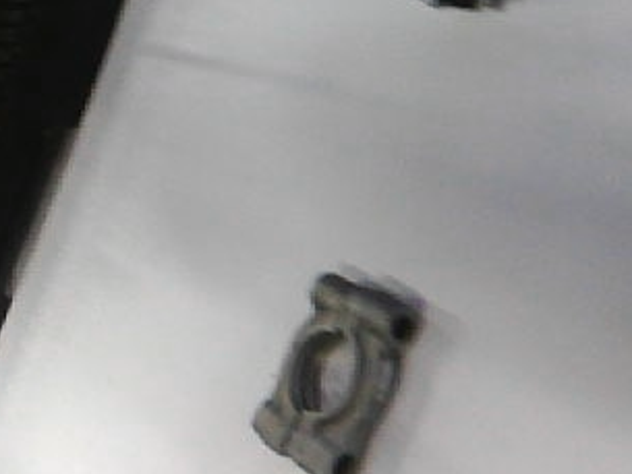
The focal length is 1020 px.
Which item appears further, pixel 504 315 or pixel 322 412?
pixel 322 412

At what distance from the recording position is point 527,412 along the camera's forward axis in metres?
0.24

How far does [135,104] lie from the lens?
0.45 m

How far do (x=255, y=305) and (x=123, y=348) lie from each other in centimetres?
8.1

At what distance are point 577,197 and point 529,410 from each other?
5.3 centimetres

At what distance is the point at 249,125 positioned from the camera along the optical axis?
14.60 inches

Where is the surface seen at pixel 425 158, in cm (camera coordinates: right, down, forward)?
(3.1, -2.2, 29.1)

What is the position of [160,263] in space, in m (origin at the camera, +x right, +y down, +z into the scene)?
(-0.058, 0.010, 0.389)

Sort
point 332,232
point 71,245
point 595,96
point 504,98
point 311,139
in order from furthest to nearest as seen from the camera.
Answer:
1. point 71,245
2. point 311,139
3. point 332,232
4. point 504,98
5. point 595,96

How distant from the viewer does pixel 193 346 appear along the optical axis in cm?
35.6

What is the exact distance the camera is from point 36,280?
468mm

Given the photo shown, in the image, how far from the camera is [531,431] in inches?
9.22

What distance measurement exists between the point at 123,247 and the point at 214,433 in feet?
0.37

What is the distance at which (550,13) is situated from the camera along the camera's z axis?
269mm

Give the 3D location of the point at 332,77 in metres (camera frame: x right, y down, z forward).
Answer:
(0.006, -0.052, 0.339)

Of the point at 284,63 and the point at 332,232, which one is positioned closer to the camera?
the point at 332,232

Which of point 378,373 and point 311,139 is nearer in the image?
point 378,373

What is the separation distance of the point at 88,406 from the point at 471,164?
0.20 metres

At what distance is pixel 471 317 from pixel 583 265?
0.115 feet

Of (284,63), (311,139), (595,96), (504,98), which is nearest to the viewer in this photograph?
(595,96)

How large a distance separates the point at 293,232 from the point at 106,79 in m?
0.18

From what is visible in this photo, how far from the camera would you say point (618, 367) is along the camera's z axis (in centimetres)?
22.1

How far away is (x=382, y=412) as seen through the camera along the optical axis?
0.891 ft
